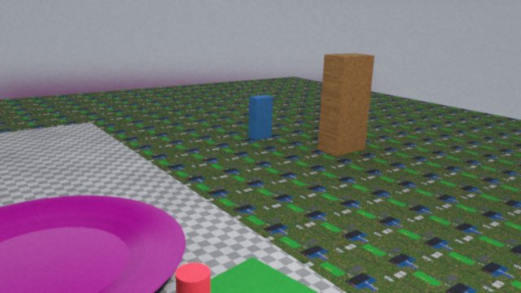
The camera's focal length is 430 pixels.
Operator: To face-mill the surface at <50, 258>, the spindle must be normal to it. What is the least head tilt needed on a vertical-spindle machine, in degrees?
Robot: 0
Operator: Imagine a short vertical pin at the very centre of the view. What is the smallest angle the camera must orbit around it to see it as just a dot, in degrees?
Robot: 73
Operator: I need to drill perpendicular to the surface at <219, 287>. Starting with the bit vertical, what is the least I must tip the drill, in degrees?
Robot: 0
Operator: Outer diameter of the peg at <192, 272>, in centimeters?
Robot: 2.0
